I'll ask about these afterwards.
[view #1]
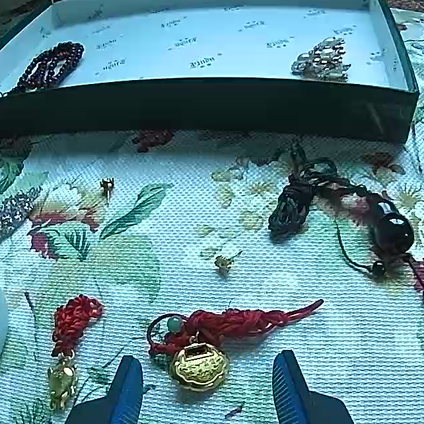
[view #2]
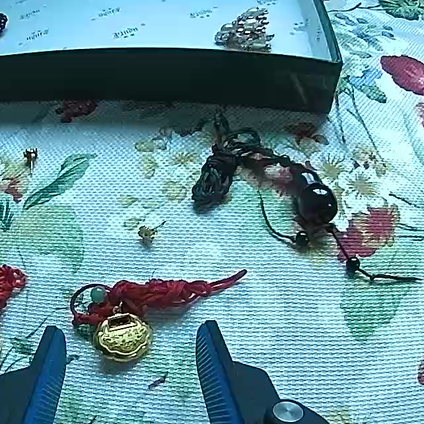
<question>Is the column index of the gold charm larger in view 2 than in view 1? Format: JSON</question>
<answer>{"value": "no"}</answer>
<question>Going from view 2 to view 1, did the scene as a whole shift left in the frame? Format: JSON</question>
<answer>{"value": "no"}</answer>
